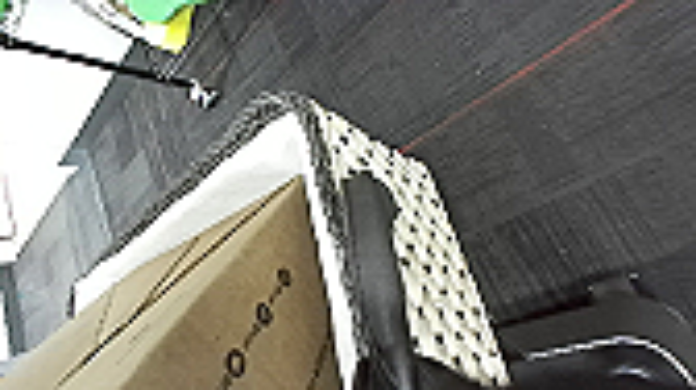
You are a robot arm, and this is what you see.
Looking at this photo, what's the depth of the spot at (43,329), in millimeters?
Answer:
The camera is 2429 mm from the spot at (43,329).
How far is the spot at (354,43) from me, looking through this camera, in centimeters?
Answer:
93.5 cm or so.
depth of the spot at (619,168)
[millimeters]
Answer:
Maybe 625 mm.
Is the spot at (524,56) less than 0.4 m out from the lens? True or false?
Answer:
False.
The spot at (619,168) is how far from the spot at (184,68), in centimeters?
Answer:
139.5 cm or so.
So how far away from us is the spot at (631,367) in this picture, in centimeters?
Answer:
Close to 41.5 cm.
